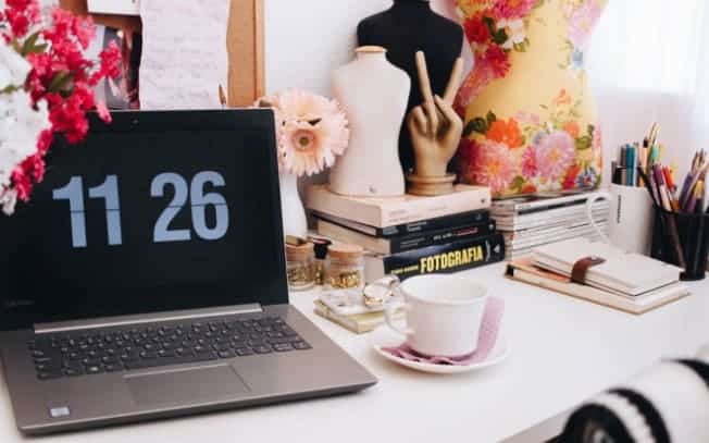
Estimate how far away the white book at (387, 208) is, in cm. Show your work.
Edge pixels: (306, 206), (490, 206)
Physical span parallel to the image plane ≈ 27.2 cm
Apparent span = 490 − 306 = 184 px
Focal length ≈ 790 px
Depth = focal length × physical span / apparent span = 790 × 27.2 / 184 = 116.8 cm
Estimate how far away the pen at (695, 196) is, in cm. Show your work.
Edge pixels: (699, 179), (695, 212)
Physical span parallel to the image plane ≈ 5.1 cm
Apparent span = √((699 − 695)² + (212 − 179)²) = 33 px
Depth = focal length × physical span / apparent span = 790 × 5.1 / 33 = 122.1 cm
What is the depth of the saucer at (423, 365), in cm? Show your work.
Edge pixels: (372, 348), (508, 355)
Physical span parallel to the image plane ≈ 14.3 cm
Apparent span = √((508 − 372)² + (355 − 348)²) = 136 px
Depth = focal length × physical span / apparent span = 790 × 14.3 / 136 = 83.1 cm
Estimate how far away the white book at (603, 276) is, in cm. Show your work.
Edge pixels: (540, 245), (664, 285)
Physical span parallel to the image plane ≈ 18.4 cm
Apparent span = √((664 − 540)² + (285 − 245)²) = 130 px
Depth = focal length × physical span / apparent span = 790 × 18.4 / 130 = 111.8 cm
